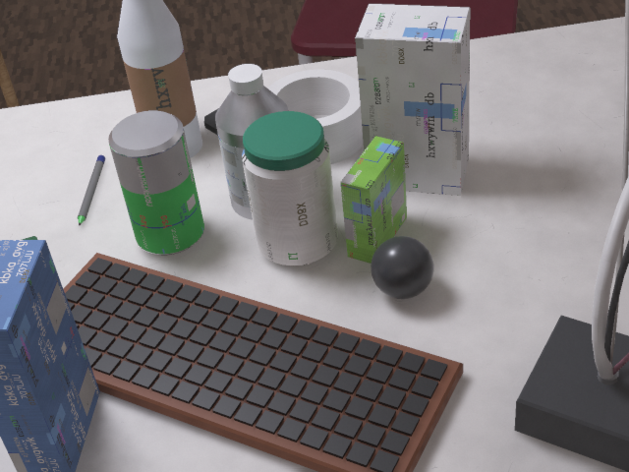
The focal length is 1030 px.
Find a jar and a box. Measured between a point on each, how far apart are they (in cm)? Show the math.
Jar: at (290, 188), depth ~ 86.1 cm
Box: at (418, 89), depth ~ 91.0 cm
Difference in the image plane ~ 14.3 cm
Depth difference = 91.0 - 86.1 = 4.9 cm
Distance = sqrt(difference in the image plane**2 + depth difference**2) = sqrt(14.3**2 + 4.9**2) = 15.1 cm
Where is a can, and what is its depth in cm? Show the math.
Position in the image: (157, 181)
Edge pixels: (141, 113), (172, 254)
Size in pixels = sqrt((172 - 141)**2 + (254 - 113)**2) = 144 px
Physical size ~ 13.2 cm
Distance from the camera = focal length * physical size / size in pixels = 1030 * 13.2 / 144 = 94.4 cm
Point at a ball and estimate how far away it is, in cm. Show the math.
Position in the image: (402, 267)
Edge pixels: (371, 267), (433, 267)
Size in pixels = 433 - 371 = 62 px
Physical size ~ 5.2 cm
Distance from the camera = focal length * physical size / size in pixels = 1030 * 5.2 / 62 = 86.4 cm
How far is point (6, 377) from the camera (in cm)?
69.2
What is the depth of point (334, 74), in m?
1.071
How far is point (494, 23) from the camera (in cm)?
201.3
